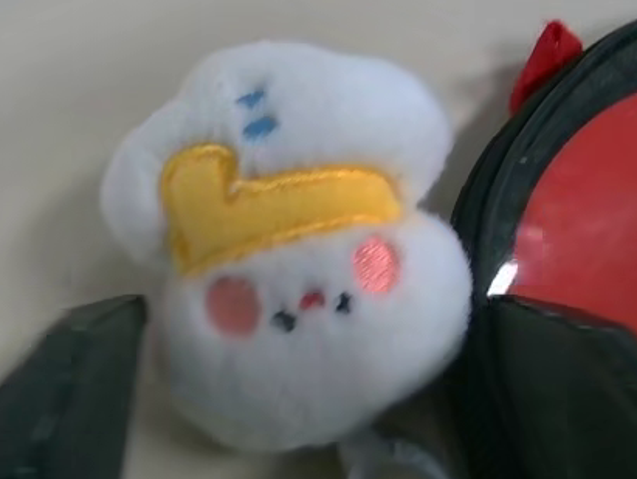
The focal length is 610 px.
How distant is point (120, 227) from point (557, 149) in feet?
0.289

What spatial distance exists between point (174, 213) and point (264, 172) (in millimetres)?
15

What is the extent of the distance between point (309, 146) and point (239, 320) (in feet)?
0.092

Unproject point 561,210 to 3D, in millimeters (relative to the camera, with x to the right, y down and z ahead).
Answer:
(48, -6, 126)

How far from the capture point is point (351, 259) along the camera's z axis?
9.2 centimetres

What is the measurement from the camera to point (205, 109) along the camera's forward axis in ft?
0.312

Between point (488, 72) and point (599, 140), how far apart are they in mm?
34

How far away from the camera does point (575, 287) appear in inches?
4.75

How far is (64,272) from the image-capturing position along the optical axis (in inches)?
4.76

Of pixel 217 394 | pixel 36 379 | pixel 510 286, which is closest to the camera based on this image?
pixel 36 379

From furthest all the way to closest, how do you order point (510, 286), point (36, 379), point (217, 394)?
point (510, 286), point (217, 394), point (36, 379)

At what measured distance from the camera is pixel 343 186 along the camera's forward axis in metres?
0.094

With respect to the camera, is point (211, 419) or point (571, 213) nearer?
point (211, 419)

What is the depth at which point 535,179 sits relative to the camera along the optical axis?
0.126m

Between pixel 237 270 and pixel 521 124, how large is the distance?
6.8 centimetres

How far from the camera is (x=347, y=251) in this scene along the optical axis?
0.304ft

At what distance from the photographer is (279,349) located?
9.0 cm

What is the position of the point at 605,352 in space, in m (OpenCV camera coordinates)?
(0.035, 0.014, 0.077)

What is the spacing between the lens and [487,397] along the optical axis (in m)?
0.101

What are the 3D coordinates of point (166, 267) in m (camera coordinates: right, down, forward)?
(-0.024, 0.005, 0.098)

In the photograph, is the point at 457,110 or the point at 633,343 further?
the point at 457,110

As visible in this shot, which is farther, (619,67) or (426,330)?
(619,67)

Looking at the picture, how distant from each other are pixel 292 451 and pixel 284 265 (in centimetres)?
3.7
